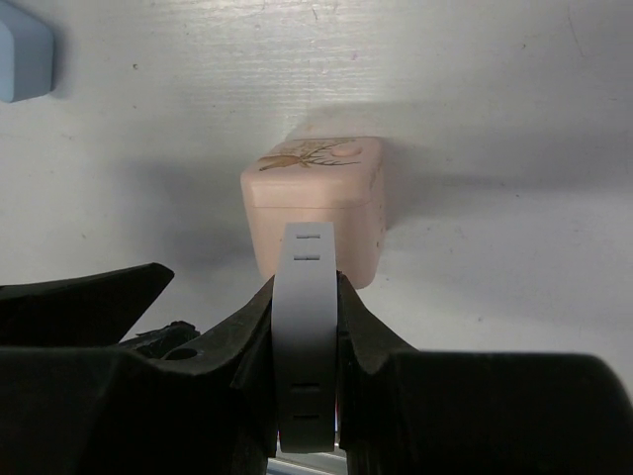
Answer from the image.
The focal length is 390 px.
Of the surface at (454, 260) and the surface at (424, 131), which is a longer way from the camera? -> the surface at (454, 260)
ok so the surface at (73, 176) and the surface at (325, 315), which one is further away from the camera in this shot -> the surface at (73, 176)
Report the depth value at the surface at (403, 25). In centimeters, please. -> 17.1 cm
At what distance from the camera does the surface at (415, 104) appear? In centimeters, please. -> 18.6 cm
